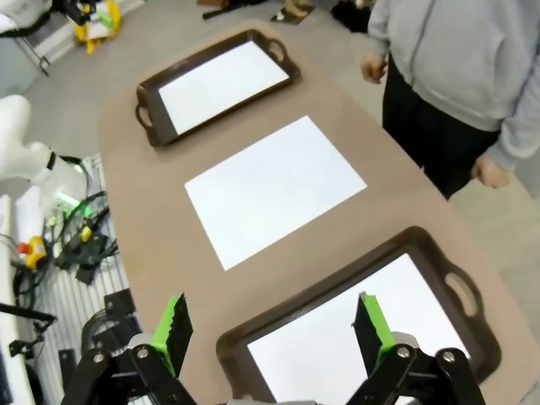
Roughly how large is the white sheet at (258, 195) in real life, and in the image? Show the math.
Actual span ≈ 25.9 cm
Endpoints: (204, 227), (336, 150)
Span in the image = √((336 - 204)² + (227 - 150)²) = 153 px
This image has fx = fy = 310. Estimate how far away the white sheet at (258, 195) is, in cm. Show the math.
Distance = focal length · actual span / span in the image = 310 · 25.9 / 153 = 52.5 cm
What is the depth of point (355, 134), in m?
0.510
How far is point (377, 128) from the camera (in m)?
0.504
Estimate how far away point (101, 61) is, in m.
2.377
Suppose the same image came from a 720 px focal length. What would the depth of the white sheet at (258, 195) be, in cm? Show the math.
Distance = focal length · actual span / span in the image = 720 · 25.9 / 153 = 121.9 cm
